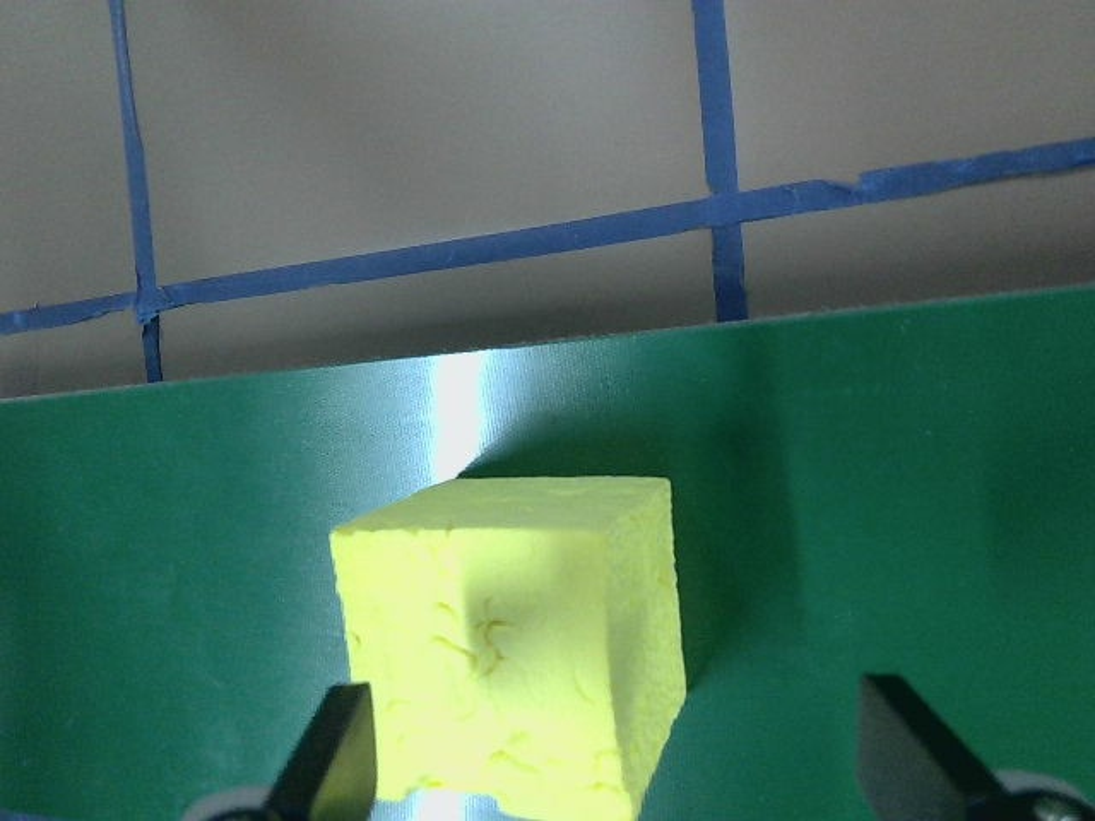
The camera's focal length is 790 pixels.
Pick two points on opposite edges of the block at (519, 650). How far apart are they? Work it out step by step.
Real size ≈ 8.0 cm
Opposite edges: (348, 654), (682, 647)
Apparent size = √((682 - 348)² + (654 - 647)²) = 334 px
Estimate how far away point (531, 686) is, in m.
0.16
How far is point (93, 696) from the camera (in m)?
0.27
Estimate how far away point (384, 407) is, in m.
0.23
